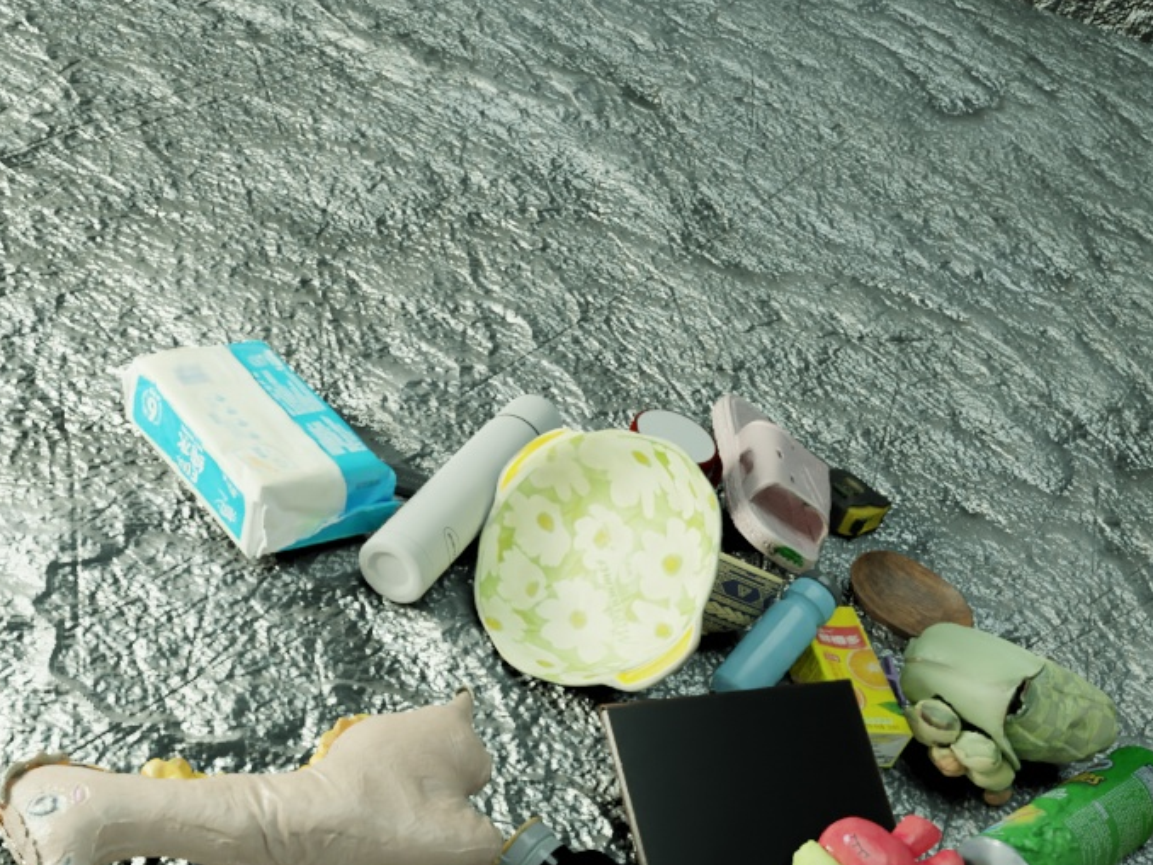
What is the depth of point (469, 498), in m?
1.127
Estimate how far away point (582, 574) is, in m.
1.074
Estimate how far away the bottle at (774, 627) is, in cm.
115.7
